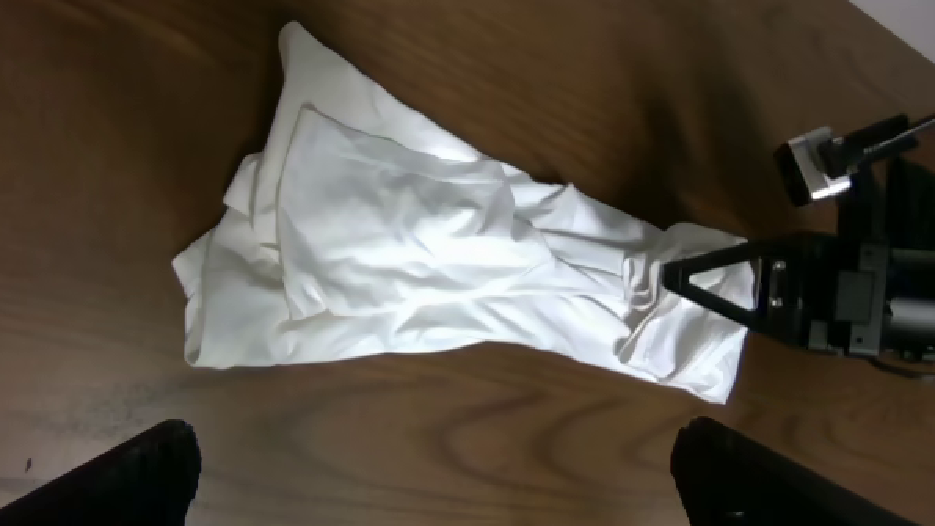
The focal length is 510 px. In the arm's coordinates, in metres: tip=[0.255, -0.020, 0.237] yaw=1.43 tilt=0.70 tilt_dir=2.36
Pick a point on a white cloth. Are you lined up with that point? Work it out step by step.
White cloth: at (391, 245)
Going straight down, the gripper lands at: (258, 348)
Offset right in the image ≈ 0.080 m
Offset up in the image ≈ 0.067 m
Image right, in the arm's axes = (cos(yaw), sin(yaw)) = (cos(1.43), sin(1.43)) = (0.140, 0.990)
Image up, in the arm's axes = (-sin(yaw), cos(yaw)) = (-0.990, 0.140)
Move = offset right × image right + offset up × image up = 0.080 × (0.140, 0.990) + 0.067 × (-0.990, 0.140) = (-0.055, 0.089) m
New position = tip + move = (0.255, -0.020) + (-0.055, 0.089) = (0.200, 0.069) m
Distance to move = √((-0.055)² + 0.089²) = 0.105 m
Lined up (within 0.02 m)? 0.105 ≥ 0.02, so no
